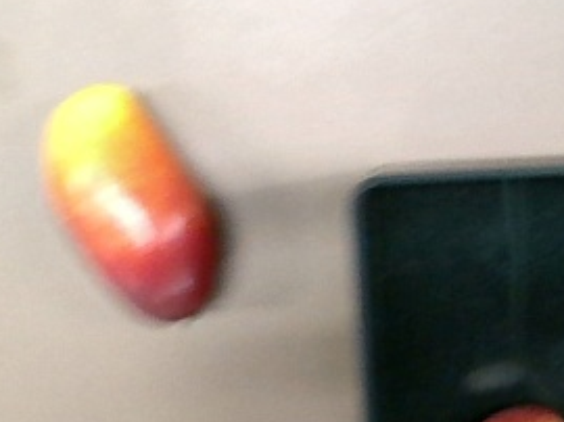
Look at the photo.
Say whether point <97, 381> is located less than 30 cm from the camera that shot this. Answer yes or no.
no

Find the depth of point <410, 303>. I need it in centimeters.
44.1 cm

What's the camera depth reading for point <345, 145>? I need it in centimeters.
42.9 cm

Depth to point <368, 74>, please. I need it in centimeters.
42.2 cm

